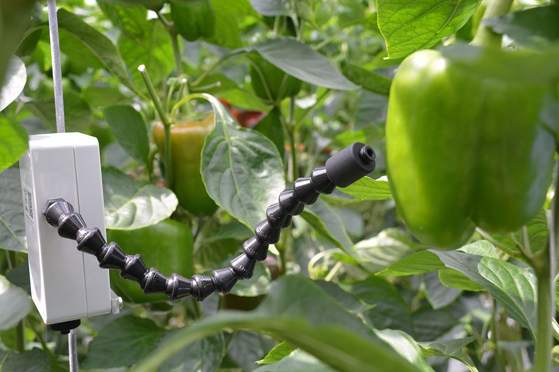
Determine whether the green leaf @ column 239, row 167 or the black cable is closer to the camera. The black cable
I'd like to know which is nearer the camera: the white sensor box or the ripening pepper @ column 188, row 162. The white sensor box
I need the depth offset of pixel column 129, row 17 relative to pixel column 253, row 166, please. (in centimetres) 12.1 centimeters
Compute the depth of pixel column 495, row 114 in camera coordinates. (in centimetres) 43.6 centimeters
